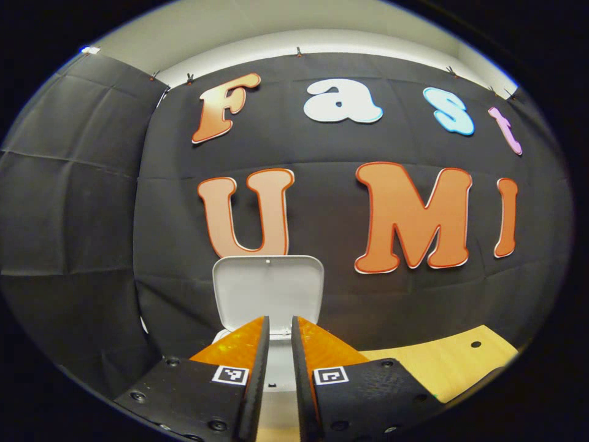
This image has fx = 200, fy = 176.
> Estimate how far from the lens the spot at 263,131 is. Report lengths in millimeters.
590 millimeters
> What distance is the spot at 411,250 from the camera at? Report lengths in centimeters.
47.1 centimeters
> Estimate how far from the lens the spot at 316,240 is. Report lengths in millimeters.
531 millimeters
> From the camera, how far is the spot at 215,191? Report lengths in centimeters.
60.5 centimeters
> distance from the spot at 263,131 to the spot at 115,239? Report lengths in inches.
28.0 inches
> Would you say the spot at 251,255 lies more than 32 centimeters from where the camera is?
yes
